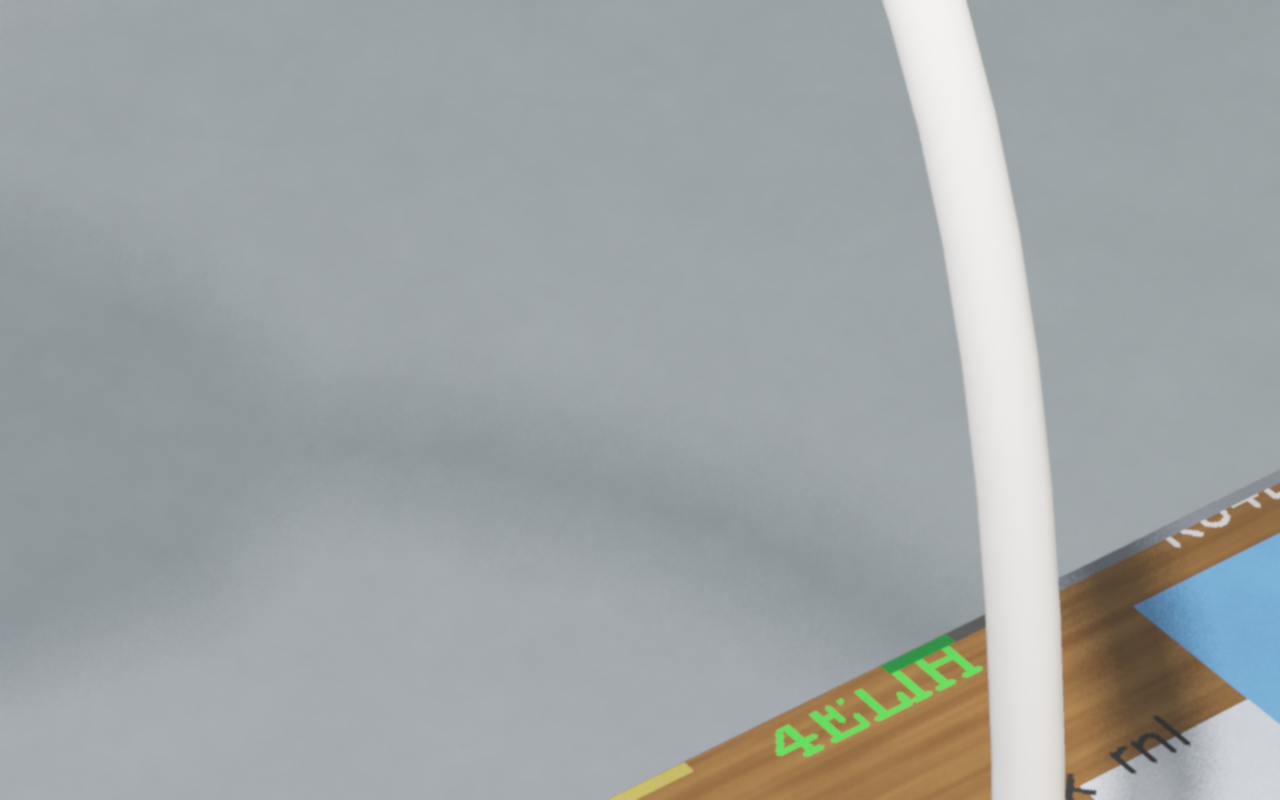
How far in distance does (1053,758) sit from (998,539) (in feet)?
0.158

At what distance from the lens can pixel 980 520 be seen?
2.437 ft

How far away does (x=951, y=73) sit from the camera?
0.694 metres

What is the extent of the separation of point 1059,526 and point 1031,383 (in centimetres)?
126.9

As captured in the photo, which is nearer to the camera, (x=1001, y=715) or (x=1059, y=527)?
(x=1001, y=715)

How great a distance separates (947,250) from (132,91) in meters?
1.567

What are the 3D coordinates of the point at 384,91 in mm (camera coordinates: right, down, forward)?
(-127, -153, 2249)

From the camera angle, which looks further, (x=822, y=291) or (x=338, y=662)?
(x=822, y=291)

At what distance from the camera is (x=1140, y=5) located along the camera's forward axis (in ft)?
7.605

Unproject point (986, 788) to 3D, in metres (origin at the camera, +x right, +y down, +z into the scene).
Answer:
(0.074, 0.083, 0.962)

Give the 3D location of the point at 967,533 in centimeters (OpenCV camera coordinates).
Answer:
(14.3, 5.8, 198.3)

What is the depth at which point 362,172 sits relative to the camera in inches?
86.37

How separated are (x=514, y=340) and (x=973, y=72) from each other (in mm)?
1397

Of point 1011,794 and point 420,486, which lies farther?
point 420,486

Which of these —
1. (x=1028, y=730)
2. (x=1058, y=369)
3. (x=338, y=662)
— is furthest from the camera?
(x=1058, y=369)

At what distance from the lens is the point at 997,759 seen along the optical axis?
0.771m

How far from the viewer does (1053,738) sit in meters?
0.766

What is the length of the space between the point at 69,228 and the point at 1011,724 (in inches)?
56.60

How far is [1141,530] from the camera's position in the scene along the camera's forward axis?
1985 millimetres

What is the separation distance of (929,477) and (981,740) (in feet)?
3.416

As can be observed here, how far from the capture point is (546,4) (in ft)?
7.588

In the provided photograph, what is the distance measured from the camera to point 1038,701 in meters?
0.759

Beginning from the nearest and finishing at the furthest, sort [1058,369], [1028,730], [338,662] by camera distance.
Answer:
[1028,730]
[338,662]
[1058,369]
